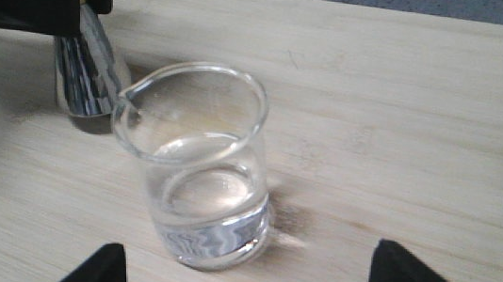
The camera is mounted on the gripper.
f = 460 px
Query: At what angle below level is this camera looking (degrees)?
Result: approx. 43°
